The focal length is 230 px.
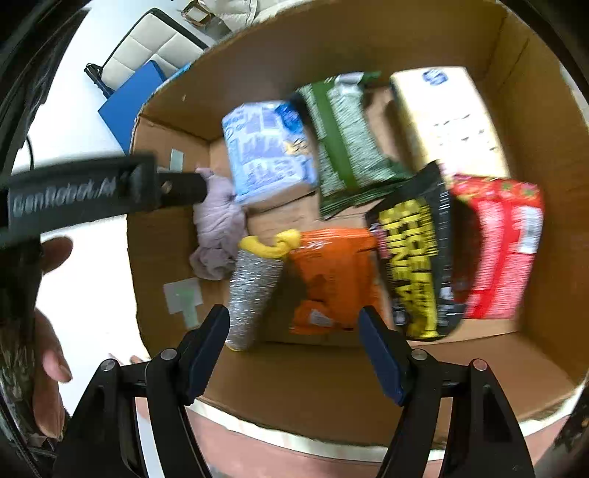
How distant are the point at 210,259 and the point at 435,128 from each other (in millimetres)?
184

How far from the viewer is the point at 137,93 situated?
0.469 m

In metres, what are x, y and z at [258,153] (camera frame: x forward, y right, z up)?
(0.154, -0.026, 0.069)

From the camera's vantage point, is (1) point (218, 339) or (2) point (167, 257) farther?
(2) point (167, 257)

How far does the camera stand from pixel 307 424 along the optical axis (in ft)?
0.315

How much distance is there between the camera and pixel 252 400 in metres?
0.121

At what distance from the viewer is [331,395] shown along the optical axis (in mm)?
117

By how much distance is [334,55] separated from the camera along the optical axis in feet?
0.397

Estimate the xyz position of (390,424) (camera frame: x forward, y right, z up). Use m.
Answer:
(0.082, 0.048, -0.089)

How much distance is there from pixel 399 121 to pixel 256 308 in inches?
7.10

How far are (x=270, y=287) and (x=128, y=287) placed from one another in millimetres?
360

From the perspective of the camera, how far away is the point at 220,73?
0.427 ft

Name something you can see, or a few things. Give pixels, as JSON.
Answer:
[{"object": "orange pack", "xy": [331, 276]}]

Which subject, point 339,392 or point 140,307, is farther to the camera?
point 140,307

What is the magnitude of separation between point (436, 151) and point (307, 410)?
0.167 metres

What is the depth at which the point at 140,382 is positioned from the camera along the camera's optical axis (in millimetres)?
60

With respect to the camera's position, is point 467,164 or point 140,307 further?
point 140,307

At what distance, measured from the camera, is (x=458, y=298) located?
102 millimetres
